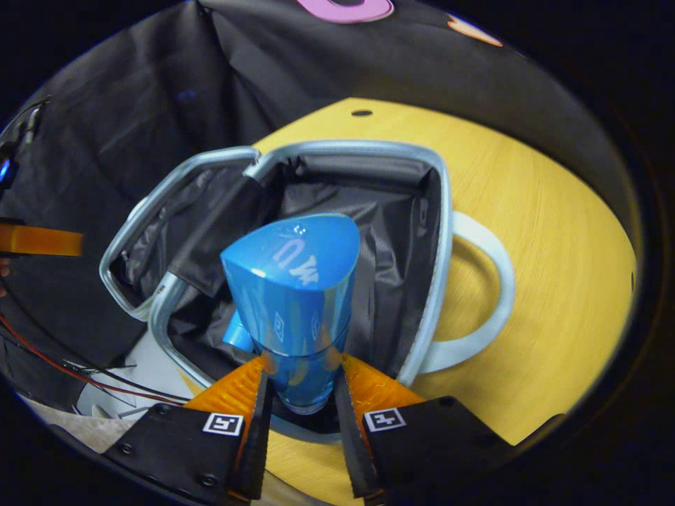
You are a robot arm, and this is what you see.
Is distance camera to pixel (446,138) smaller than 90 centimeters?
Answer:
yes
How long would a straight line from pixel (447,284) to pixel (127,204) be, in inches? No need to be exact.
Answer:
It's about 35 inches.
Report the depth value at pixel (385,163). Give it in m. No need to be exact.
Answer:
Pixel (385,163) sits about 0.25 meters away.
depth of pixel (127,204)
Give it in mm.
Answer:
Maybe 507 millimeters.
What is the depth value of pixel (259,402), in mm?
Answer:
75 millimeters or so.
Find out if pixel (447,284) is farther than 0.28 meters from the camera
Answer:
no
